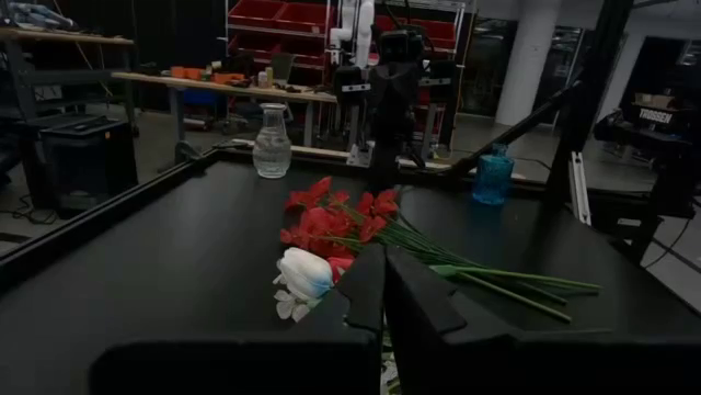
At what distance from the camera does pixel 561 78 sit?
5.068 m

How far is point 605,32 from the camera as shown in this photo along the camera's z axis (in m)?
0.633

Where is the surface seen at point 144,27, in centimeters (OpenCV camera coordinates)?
(-221.2, -182.9, 372.3)

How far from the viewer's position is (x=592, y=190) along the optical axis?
77.4cm

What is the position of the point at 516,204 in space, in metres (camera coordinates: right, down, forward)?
(0.319, 0.007, 0.688)

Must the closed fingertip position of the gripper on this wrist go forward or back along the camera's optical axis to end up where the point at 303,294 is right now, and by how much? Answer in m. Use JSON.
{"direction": "forward", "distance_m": 0.177}

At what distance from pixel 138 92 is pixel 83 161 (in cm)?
299.0

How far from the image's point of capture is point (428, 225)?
56.3 cm

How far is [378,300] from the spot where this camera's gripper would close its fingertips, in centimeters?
3.9

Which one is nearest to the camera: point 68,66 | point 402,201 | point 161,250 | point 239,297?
point 239,297

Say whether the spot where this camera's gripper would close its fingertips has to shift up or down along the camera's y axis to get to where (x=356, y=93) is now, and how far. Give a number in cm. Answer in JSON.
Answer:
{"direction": "up", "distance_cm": 19.6}

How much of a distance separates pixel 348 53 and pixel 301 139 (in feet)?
3.670

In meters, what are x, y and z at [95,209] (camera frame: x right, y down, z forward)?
(-0.342, 0.011, 0.468)

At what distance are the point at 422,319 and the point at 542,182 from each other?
0.840 m

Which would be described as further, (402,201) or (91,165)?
(91,165)

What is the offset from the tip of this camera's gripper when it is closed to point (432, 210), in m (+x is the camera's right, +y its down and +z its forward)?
(0.129, -0.003, 0.514)

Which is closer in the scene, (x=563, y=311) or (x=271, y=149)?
(x=563, y=311)

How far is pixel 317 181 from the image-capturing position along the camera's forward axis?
0.706 meters

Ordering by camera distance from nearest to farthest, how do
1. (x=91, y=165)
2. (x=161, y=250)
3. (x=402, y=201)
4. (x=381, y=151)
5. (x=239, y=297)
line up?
(x=239, y=297) < (x=161, y=250) < (x=402, y=201) < (x=381, y=151) < (x=91, y=165)

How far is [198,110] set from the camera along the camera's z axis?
4.249 meters

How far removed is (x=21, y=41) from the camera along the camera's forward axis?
9.005 feet

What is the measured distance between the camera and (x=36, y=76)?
274.3cm

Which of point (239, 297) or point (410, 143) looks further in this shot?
point (410, 143)

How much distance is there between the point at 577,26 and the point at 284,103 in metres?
4.409

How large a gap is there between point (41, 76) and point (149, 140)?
1.015 meters

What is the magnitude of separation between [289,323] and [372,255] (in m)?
0.262

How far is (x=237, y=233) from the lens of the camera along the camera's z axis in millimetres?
482
